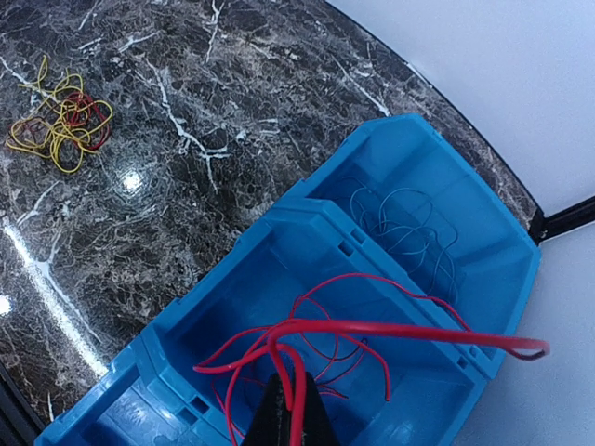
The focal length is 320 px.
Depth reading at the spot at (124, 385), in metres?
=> 0.225 m.
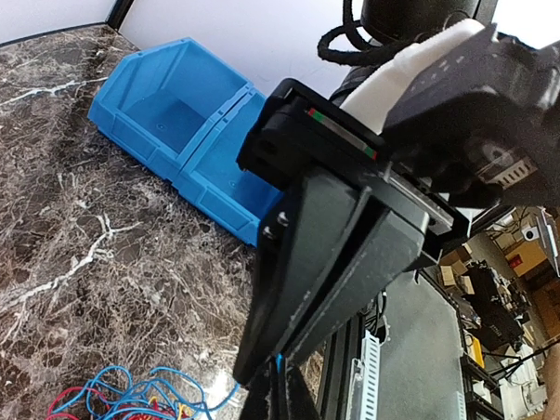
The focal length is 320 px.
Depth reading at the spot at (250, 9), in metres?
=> 0.575 m.
